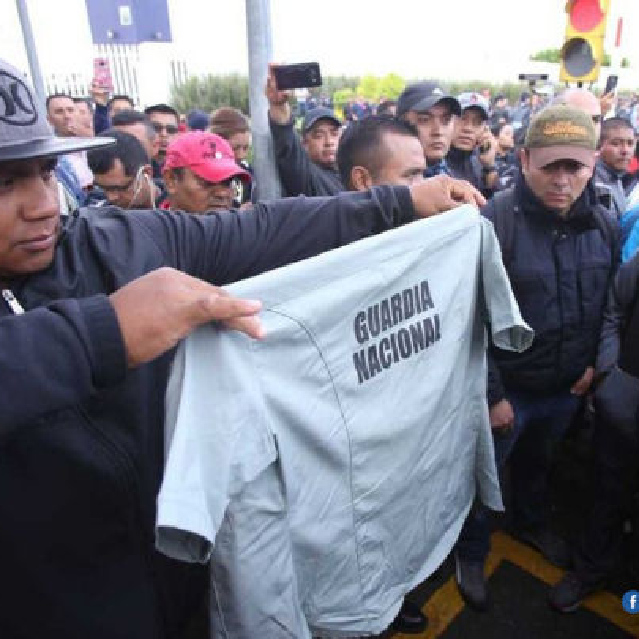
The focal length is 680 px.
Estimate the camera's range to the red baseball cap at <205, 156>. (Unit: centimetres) roughly 164.2 cm
